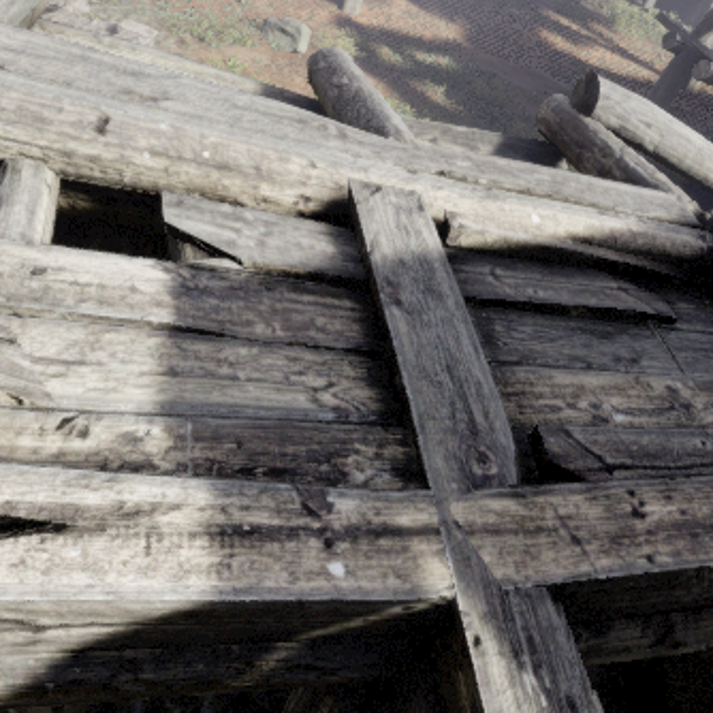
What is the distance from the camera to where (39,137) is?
126 inches

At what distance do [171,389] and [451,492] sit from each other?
103cm

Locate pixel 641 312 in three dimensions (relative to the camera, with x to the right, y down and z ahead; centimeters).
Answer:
(158, -24, 358)

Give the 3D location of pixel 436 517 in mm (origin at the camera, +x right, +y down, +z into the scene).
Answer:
(266, 524, 2168)

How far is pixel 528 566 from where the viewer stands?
6.89 ft

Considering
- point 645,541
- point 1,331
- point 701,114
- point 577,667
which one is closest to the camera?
point 577,667

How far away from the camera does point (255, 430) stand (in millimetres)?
2395

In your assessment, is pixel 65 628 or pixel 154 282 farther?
pixel 154 282

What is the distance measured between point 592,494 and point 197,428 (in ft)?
4.58

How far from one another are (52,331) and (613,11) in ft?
85.0

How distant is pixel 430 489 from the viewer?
2247 millimetres

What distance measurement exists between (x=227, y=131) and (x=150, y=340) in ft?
4.11

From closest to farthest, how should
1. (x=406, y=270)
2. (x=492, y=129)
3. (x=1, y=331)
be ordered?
(x=1, y=331), (x=406, y=270), (x=492, y=129)

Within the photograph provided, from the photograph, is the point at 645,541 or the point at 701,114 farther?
the point at 701,114

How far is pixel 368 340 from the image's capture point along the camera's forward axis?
2.92 metres

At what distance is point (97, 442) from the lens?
224 cm

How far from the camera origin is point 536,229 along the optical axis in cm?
376

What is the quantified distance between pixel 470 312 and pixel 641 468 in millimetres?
1088

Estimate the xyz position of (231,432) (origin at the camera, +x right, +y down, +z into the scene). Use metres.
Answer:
(-0.39, 0.26, 2.37)

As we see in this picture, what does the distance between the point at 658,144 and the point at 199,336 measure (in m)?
5.20

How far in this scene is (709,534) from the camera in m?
2.35

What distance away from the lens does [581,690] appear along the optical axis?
1829mm

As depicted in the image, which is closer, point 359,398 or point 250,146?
point 359,398
